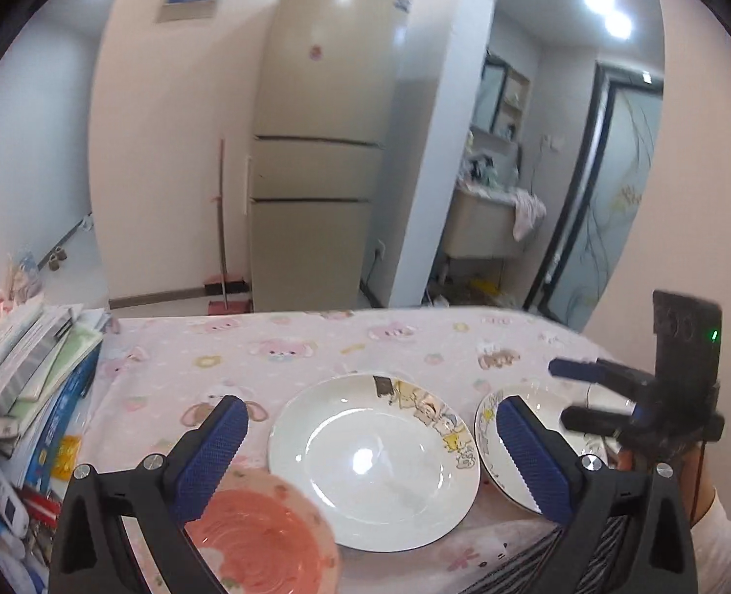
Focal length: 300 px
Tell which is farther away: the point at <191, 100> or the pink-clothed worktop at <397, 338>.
The point at <191, 100>.
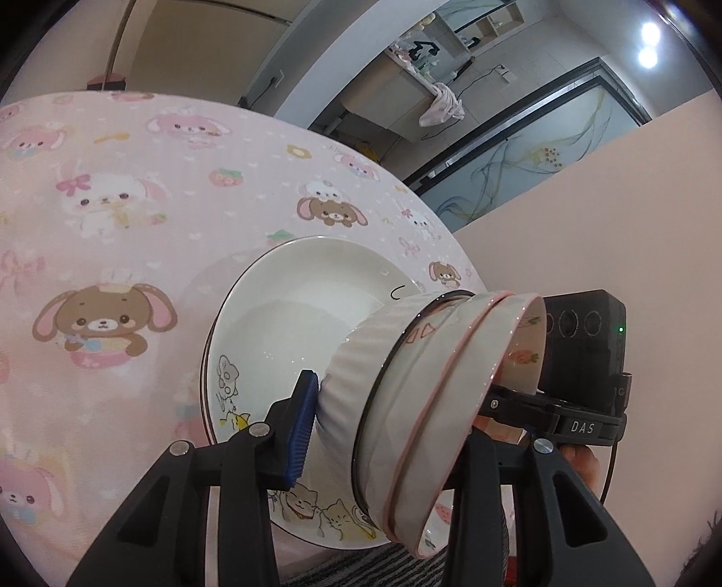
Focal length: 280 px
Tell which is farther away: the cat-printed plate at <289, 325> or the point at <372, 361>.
The cat-printed plate at <289, 325>.
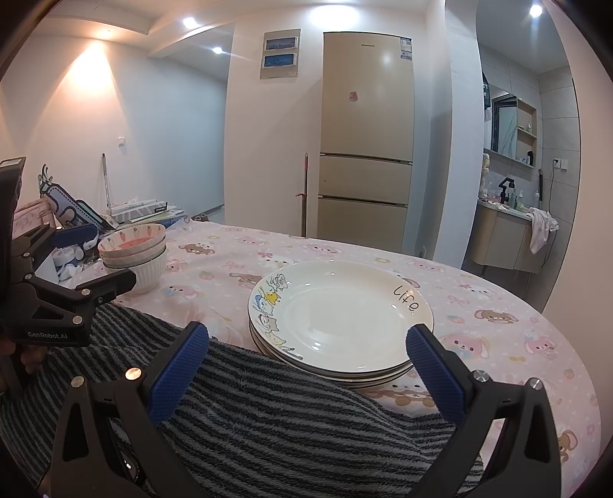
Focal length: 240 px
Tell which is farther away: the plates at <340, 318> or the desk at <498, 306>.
The desk.
